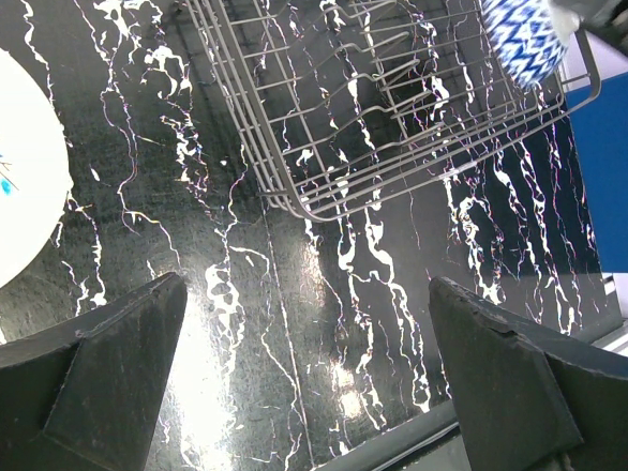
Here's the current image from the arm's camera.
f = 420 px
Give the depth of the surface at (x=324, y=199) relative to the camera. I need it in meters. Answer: Maybe 0.409 m.
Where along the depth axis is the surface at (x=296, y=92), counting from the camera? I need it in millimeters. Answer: Depth: 406 mm.
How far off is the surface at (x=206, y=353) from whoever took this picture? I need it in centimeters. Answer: 34.4 cm, roughly.
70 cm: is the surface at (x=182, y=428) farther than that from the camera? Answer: no
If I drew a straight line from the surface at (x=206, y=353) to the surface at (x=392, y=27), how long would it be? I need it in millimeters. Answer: About 396 mm.
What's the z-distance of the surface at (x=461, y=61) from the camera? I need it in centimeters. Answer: Approximately 51.9 cm.
